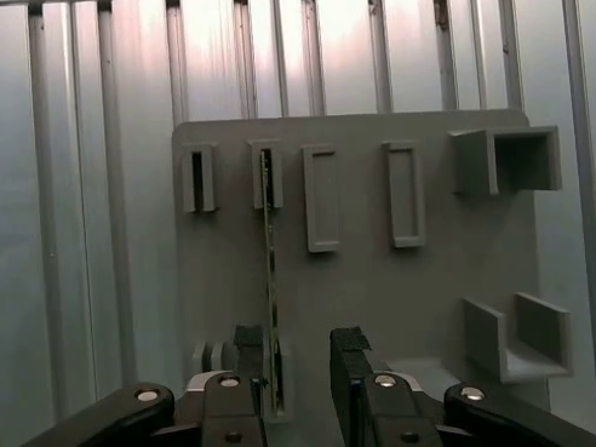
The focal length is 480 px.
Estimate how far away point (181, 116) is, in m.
0.281
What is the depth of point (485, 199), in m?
0.275
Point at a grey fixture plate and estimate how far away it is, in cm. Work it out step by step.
Location: (383, 241)
Endpoints: (180, 287), (537, 270)
Apparent size = sqrt((537 - 180)**2 + (287 - 270)**2) = 357 px
Physical size ~ 20.5 cm
Distance = focal length * physical size / apparent size = 480 * 20.5 / 357 = 27.6 cm
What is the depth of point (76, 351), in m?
0.271
